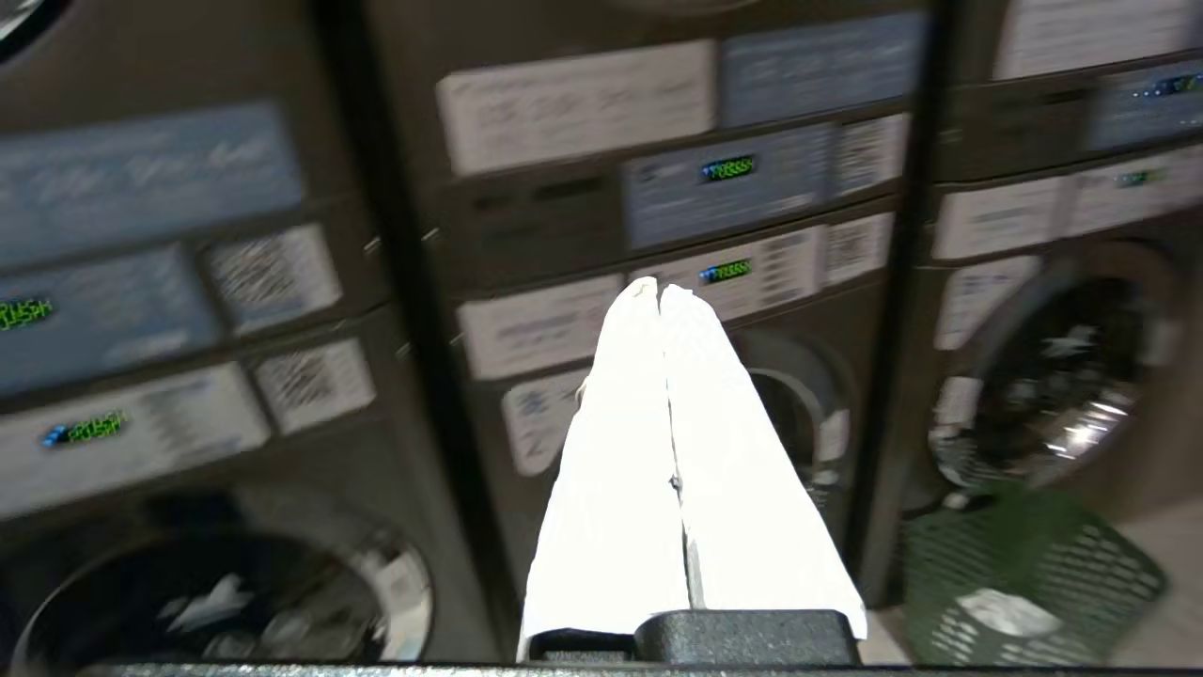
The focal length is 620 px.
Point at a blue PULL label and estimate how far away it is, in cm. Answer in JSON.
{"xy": [123, 181], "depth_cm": 53.7}
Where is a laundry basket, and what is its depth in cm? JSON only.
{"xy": [1034, 586], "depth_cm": 131.5}
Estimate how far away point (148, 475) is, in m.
0.666
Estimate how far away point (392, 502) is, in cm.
81.0
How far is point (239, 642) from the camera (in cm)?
83.3
